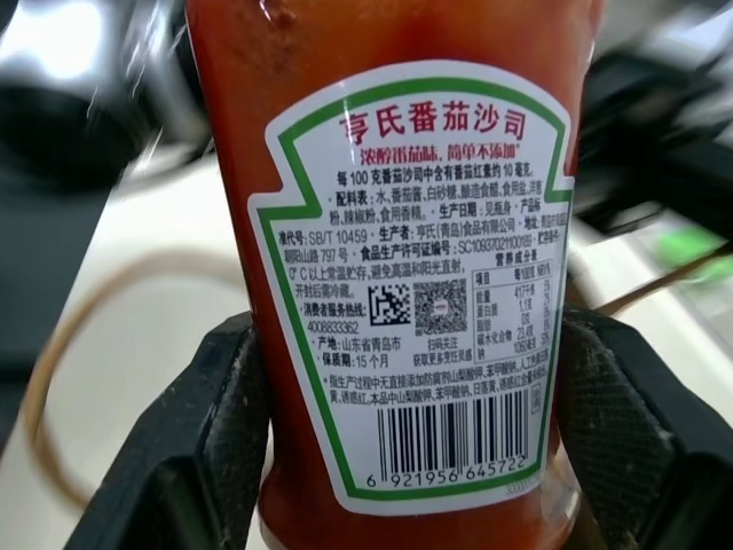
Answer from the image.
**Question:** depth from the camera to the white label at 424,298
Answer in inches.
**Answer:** 2.5

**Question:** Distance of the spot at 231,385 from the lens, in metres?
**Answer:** 0.068

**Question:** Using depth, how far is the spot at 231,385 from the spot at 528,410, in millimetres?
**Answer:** 47

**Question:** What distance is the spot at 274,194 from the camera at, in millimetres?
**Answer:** 63

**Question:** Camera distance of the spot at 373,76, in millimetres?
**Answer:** 58

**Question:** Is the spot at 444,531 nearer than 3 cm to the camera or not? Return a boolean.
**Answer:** false

